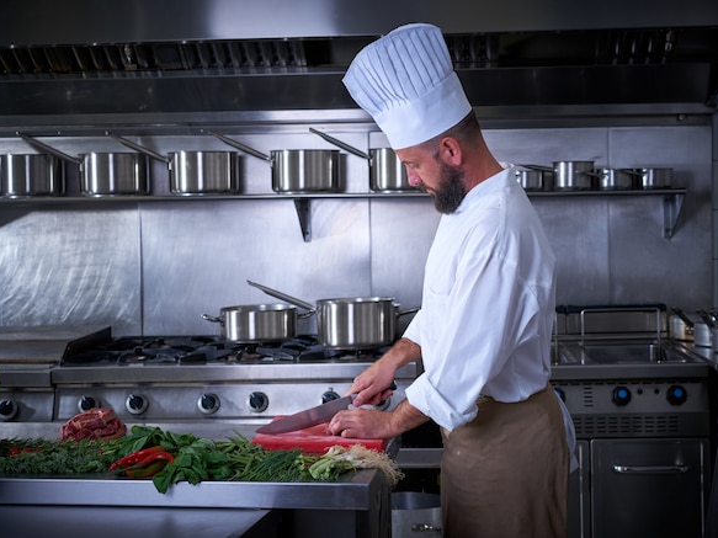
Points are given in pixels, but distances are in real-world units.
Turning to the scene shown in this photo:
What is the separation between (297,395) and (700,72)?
7.20 feet

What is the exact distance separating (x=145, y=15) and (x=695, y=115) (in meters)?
2.45

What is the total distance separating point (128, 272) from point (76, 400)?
3.07 feet

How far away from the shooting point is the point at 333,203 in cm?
442

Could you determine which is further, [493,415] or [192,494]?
[493,415]

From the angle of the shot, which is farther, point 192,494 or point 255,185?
point 255,185

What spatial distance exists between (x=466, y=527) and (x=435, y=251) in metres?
0.70

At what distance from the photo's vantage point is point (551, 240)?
4388 millimetres

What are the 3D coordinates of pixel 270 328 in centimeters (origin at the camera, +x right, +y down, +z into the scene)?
(-36, 24, 384)

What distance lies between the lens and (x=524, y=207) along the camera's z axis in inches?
88.8

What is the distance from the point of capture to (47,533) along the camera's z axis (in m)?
1.73

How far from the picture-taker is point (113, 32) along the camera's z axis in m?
3.91

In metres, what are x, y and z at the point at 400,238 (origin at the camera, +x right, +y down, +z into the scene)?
(0.19, -0.14, 4.41)

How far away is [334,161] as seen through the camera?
4.23 m

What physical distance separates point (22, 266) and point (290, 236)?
1.29 metres

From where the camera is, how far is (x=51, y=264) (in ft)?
14.8

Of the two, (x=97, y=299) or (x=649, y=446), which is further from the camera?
(x=97, y=299)

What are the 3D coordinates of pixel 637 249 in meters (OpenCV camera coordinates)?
(1.27, -0.09, 4.34)

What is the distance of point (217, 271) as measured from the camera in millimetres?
4483

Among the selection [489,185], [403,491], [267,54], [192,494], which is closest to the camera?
[192,494]

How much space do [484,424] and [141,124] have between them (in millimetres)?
2665

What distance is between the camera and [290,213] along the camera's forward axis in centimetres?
445

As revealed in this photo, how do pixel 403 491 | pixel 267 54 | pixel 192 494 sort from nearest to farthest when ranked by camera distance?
pixel 192 494 → pixel 403 491 → pixel 267 54
